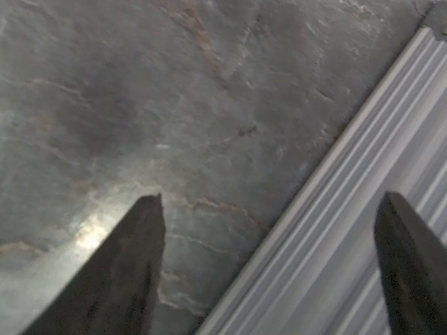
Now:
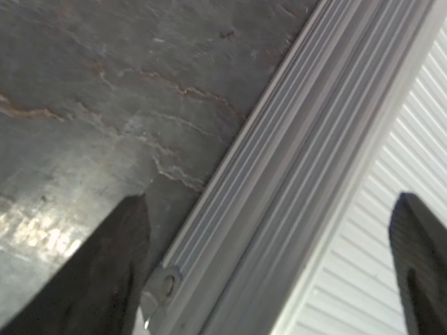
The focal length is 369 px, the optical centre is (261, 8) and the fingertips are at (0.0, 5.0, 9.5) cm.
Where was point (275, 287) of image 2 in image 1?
out of view
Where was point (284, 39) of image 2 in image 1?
[319, 130]
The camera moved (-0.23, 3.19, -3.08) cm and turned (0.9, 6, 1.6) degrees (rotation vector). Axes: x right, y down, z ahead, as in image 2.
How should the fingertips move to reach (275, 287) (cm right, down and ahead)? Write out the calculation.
In image 1: out of view, so can't triangulate
Estimated depth: about 11.0 cm
Right of the camera: about 0.4 cm
Down from the camera: about 7.8 cm
From the fingertips = (right, down, depth) - fingertips = (0.4, 7.8, 11.0) - (0.0, 5.0, 9.5) = (0.4, 2.8, 1.5) cm
Would the fingertips close on that exact spot? no
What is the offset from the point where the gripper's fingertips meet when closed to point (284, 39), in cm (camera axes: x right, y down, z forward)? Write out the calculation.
In image 1: (319, 130)
Lens distortion: small
With the camera's turn undone = (319, 130) rotated by (-0.9, -6, -1.6) degrees = (284, 134)
Parallax in y = 134 - 39 = 95 px
Pixels from centre = 134 - 8 = 126 px
Depth = (focal length * move down - pixels from centre * move ahead) / parallax = (369 * 3.19 - 126 * (-3.08)) / 95 = (1177.11 - (-388.08)) / 95 = 1565.19 / 95 = 16.5 cm
Right of the camera = (x - centre x) * depth / focal length = (284 - 261) * 16.5 / 369 = 1.0 cm
Down from the camera = (y - centre y) * depth / focal length = (39 - 8) * 16.5 / 369 = 1.4 cm
From the fingertips = (right, down, depth) - fingertips = (1.0, 1.4, 16.5) - (0.0, 5.0, 9.5) = (1.0, -3.6, 7.0) cm
Would the fingertips close on that exact spot? no
